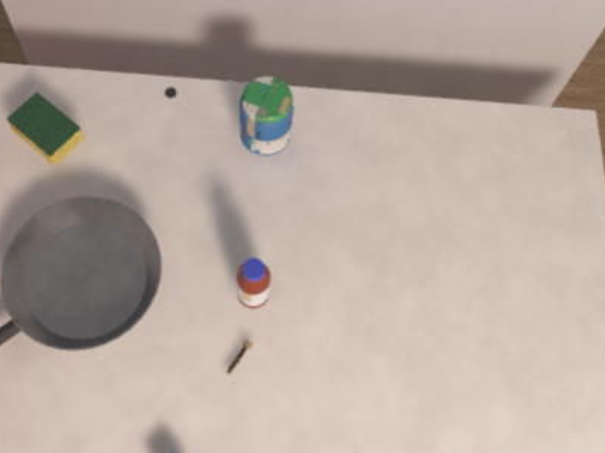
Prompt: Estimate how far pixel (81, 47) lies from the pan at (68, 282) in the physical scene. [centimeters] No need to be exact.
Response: 56 centimeters

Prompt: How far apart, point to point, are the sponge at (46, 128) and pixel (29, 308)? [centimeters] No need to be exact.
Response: 30 centimeters

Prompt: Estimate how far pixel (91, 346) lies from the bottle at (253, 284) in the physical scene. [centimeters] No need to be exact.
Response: 25 centimeters

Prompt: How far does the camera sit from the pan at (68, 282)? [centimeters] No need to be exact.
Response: 114 centimeters

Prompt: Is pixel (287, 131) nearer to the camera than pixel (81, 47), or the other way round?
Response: pixel (287, 131)

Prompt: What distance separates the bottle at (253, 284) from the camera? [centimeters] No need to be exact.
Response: 107 centimeters

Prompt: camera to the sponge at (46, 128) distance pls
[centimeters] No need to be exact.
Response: 120 centimeters

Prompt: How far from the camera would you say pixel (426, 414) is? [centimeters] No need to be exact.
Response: 112 centimeters

